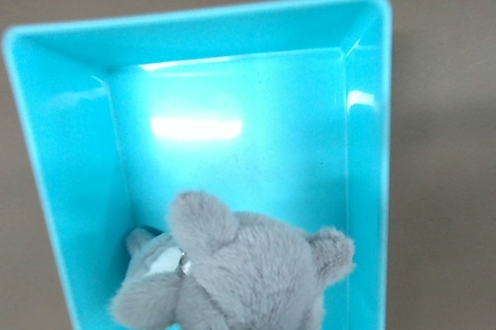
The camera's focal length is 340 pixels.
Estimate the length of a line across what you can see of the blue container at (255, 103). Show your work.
True size ≈ 24.7 cm
Edges: (35, 178), (387, 178)
Size in pixels = 387 − 35 = 352 px
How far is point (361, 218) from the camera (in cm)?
28.8
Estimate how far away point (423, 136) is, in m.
0.308
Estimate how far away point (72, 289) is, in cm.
26.2
